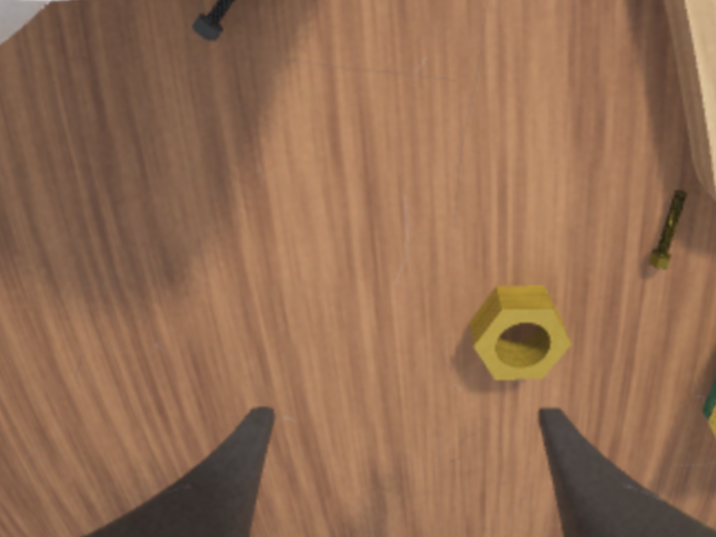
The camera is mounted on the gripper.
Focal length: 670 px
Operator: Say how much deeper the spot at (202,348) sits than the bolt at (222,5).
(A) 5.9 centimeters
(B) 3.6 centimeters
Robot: A
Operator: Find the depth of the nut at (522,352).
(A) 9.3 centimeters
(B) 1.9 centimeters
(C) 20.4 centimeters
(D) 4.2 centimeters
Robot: C
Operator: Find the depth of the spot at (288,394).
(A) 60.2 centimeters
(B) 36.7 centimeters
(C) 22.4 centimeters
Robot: C
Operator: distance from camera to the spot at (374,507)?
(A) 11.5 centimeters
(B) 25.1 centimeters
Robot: B
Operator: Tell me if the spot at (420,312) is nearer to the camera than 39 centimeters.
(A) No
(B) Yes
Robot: B
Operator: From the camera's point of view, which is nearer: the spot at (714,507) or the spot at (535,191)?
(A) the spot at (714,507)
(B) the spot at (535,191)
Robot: B
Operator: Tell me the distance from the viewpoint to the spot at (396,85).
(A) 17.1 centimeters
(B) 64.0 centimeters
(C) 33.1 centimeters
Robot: A
